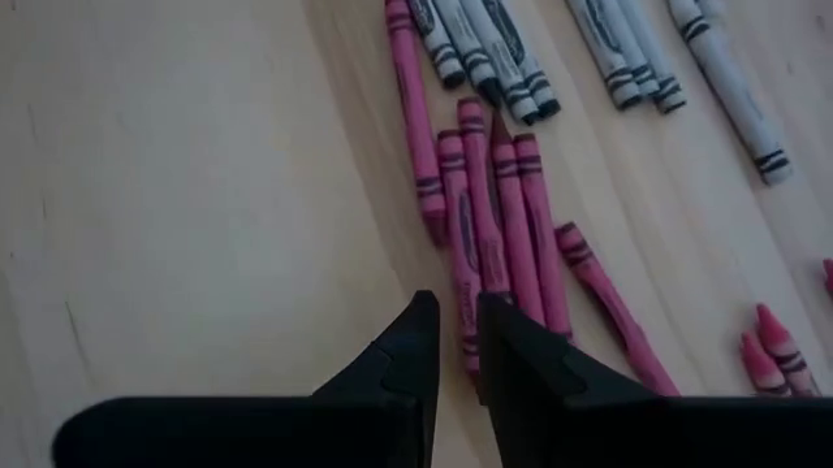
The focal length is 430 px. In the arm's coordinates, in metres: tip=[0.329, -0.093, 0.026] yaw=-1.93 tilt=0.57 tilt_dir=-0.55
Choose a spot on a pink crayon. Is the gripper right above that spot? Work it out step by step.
Pink crayon: at (544, 247)
Where the gripper would land: (441, 311)
Offset right in the image ≈ 0.032 m
Offset up in the image ≈ 0.020 m
Image right, in the arm's axes = (cos(yaw), sin(yaw)) = (cos(-1.93), sin(-1.93)) = (-0.352, -0.936)
Image up, in the arm's axes = (-sin(yaw), cos(yaw)) = (0.936, -0.352)
Move = offset right × image right + offset up × image up = 0.032 × (-0.352, -0.936) + 0.020 × (0.936, -0.352) = (0.007, -0.037) m
Goal = tip + move = (0.329, -0.093) + (0.007, -0.037) = (0.336, -0.130) m
Distance to move = √(0.007² + (-0.037)²) = 0.038 m
Lined up (within 0.02 m)? 0.038 ≥ 0.02, so no
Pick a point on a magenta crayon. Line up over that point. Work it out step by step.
Magenta crayon: at (414, 102)
Where the gripper would land: (441, 311)
Offset right in the image ≈ -0.011 m
Offset up in the image ≈ 0.071 m
Image right, in the arm's axes = (cos(yaw), sin(yaw)) = (cos(-1.93), sin(-1.93)) = (-0.352, -0.936)
Image up, in the arm's axes = (-sin(yaw), cos(yaw)) = (0.936, -0.352)
Move = offset right × image right + offset up × image up = -0.011 × (-0.352, -0.936) + 0.071 × (0.936, -0.352) = (0.070, -0.015) m
Goal = tip + move = (0.329, -0.093) + (0.070, -0.015) = (0.399, -0.108) m
Distance to move = √(0.070² + (-0.015)²) = 0.072 m
Lined up already (within 0.02 m)? 0.072 ≥ 0.02, so no
